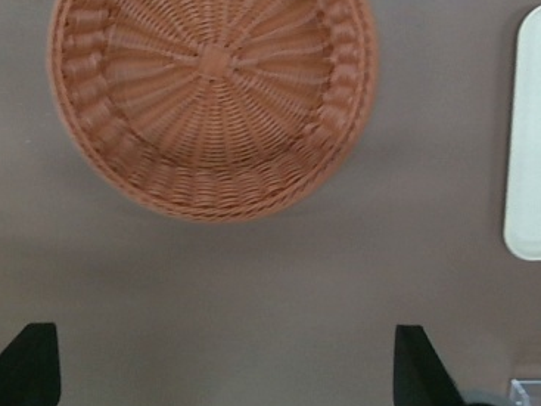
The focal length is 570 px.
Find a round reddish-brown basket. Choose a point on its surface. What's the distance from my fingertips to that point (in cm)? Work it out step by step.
Where the fingertips would meet: pixel (231, 333), depth ≈ 16.3 cm
Round reddish-brown basket: pixel (215, 52), depth ≈ 54.6 cm
Ahead = object depth - fingertip depth = 54.6 - 16.3 = 38.3 cm
Right of the fingertips ≈ -4.3 cm
Down from the fingertips ≈ -14.5 cm
Straight-line distance = sqrt(ahead^2 + right^2 + down^2) = sqrt(38.3^2 + (-4.3)^2 + (-14.5)^2) = 41.2 cm
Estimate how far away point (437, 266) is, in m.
0.616
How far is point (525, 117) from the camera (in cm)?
57.7
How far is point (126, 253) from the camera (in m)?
0.608
